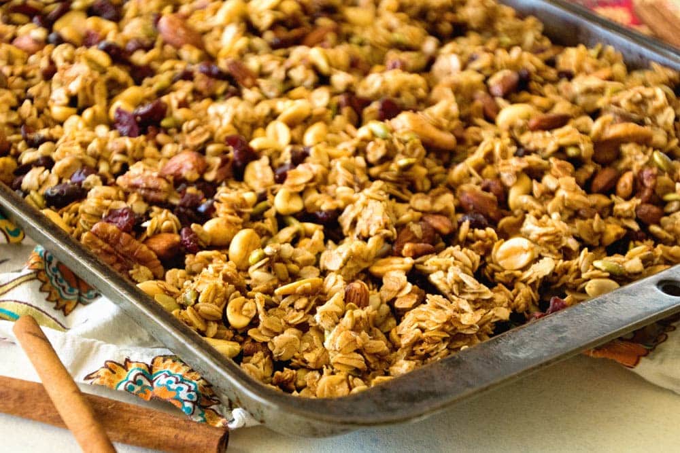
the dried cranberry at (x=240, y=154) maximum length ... 0.7 inches
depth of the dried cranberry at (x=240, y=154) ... 16.2 inches
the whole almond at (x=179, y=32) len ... 0.9 inches
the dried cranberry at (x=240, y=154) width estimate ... 0.3 inches
